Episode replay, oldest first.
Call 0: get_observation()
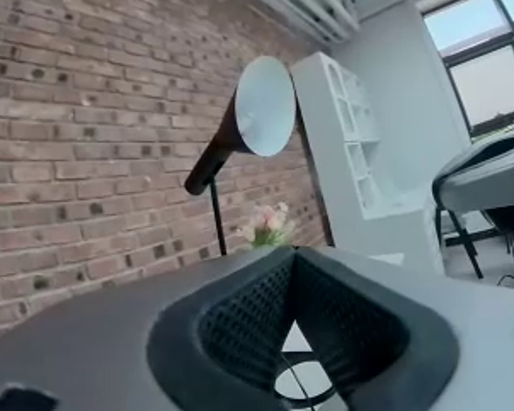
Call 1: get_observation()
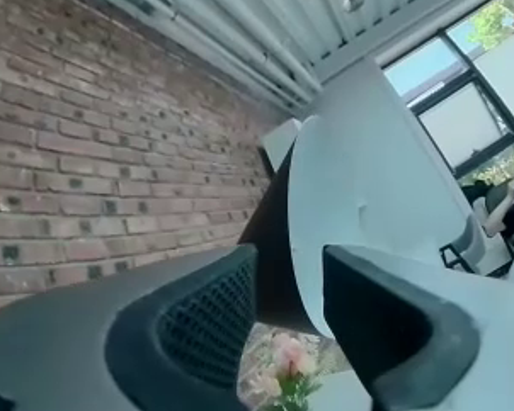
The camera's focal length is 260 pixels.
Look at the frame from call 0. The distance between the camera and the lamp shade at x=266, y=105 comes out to 14.8in.
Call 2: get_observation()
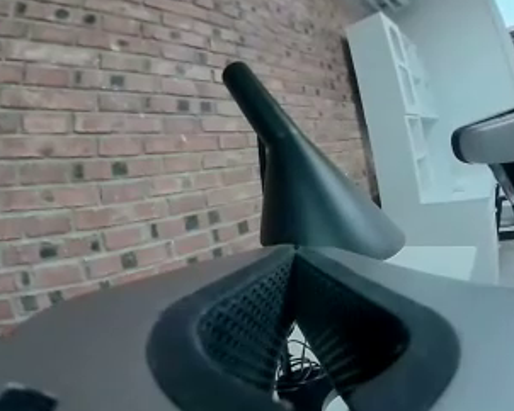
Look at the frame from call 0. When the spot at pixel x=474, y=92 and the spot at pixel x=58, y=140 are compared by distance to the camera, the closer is the spot at pixel x=58, y=140.
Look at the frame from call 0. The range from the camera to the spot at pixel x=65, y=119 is 26.9in.
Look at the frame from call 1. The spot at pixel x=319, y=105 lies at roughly 104.4in from the camera.
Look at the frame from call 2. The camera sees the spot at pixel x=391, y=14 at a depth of 76.7in.
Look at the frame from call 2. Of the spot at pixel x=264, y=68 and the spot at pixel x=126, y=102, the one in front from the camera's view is the spot at pixel x=126, y=102.
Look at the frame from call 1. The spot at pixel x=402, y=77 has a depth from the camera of 94.5in.
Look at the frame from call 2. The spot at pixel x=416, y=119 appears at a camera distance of 52.7in.
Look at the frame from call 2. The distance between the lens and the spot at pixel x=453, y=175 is 79.9in.
